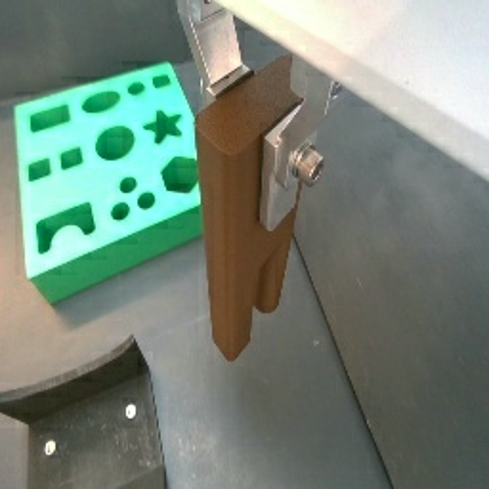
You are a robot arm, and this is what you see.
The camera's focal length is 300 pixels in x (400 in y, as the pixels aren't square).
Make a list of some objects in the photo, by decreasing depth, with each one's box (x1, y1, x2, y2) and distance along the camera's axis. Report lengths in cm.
- green shape sorting board: [15, 63, 201, 302]; 37.7 cm
- black plastic bracket: [0, 338, 166, 489]; 29.3 cm

